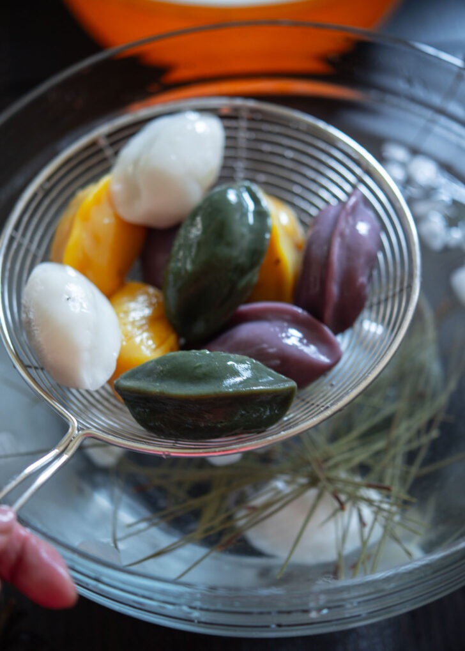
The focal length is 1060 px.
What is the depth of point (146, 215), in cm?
36.7
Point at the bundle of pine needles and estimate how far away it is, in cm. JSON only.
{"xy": [313, 463], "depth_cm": 36.9}
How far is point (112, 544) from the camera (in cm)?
34.9
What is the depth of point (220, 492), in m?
0.367
